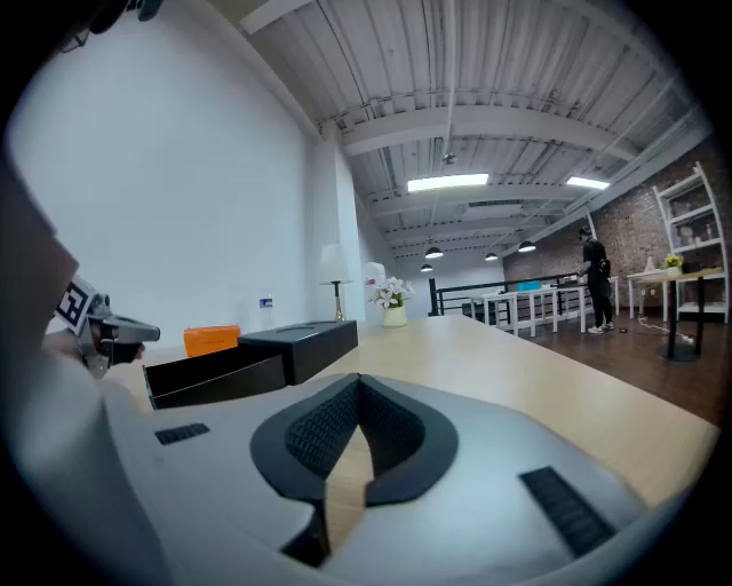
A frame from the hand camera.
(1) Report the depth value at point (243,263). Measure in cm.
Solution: Around 74.7 cm.
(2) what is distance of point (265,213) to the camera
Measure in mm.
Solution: Its depth is about 899 mm.
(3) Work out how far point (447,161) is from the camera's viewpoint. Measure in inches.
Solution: Around 63.3 in.
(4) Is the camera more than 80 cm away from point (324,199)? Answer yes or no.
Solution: yes
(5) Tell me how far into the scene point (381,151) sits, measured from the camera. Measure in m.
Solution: Close to 1.937 m.
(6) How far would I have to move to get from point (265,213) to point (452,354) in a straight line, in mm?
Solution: roughly 1132 mm
